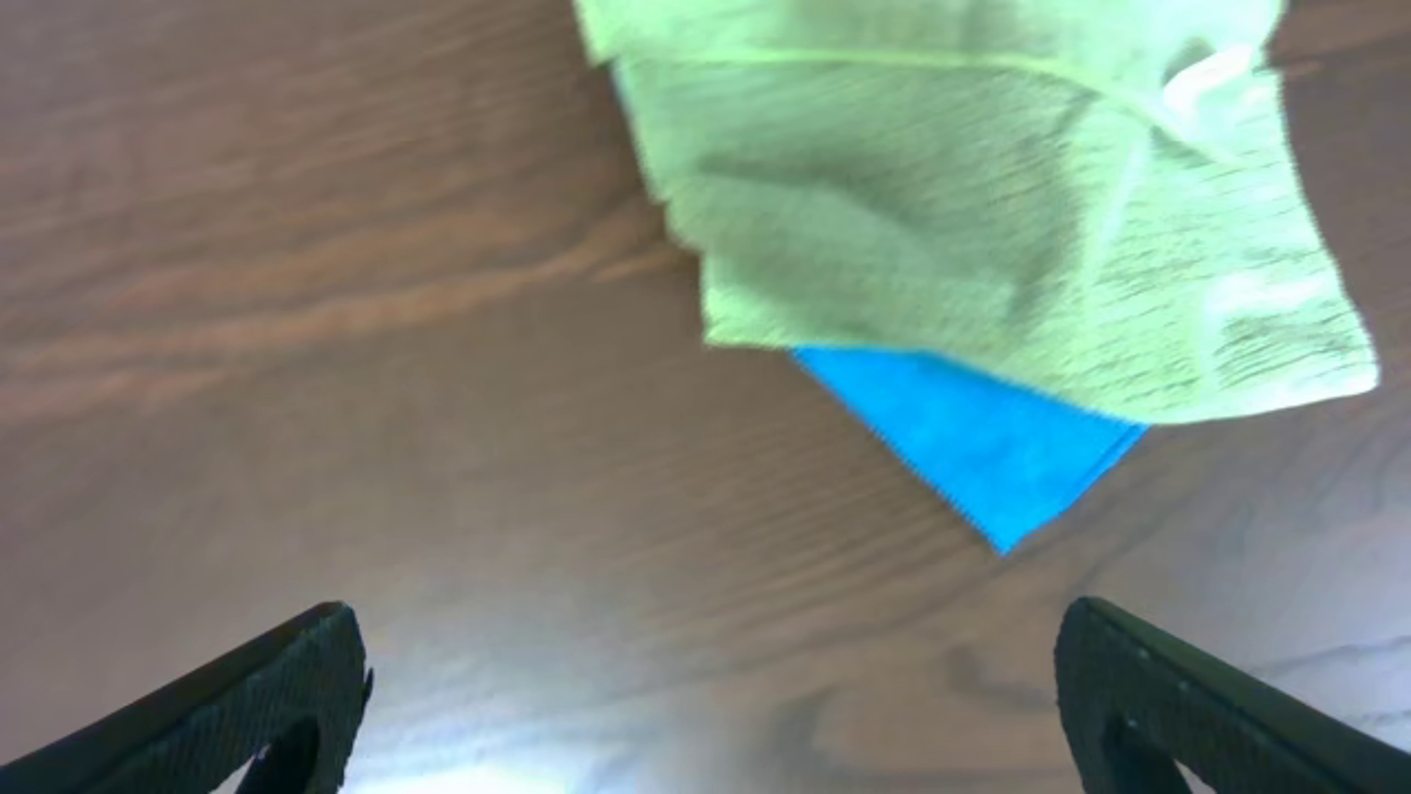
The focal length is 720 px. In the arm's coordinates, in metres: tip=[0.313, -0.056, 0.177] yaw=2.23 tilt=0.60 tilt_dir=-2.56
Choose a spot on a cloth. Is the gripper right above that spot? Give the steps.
Cloth: at (977, 179)
Spot straight below the gripper: (675, 562)
Error right in the picture ≈ 0.111 m
Error up in the picture ≈ 0.143 m
Picture right, in the arm's axes = (cos(yaw), sin(yaw)) = (cos(2.23), sin(2.23)) = (-0.612, 0.790)
Picture up, in the arm's axes = (-sin(yaw), cos(yaw)) = (-0.790, -0.612)
Move = error right × picture right + error up × picture up = 0.111 × (-0.612, 0.790) + 0.143 × (-0.790, -0.612) = (-0.181, 0.000) m
New position = tip + move = (0.313, -0.056) + (-0.181, 0.000) = (0.132, -0.056) m
Length of the move = √((-0.181)² + 0.000²) = 0.181 m
Lined up (within 0.02 m)? 0.181 ≥ 0.02, so no
